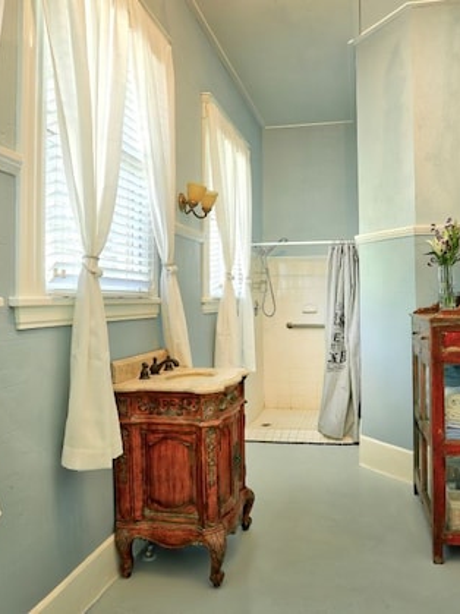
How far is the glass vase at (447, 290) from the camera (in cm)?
227.1
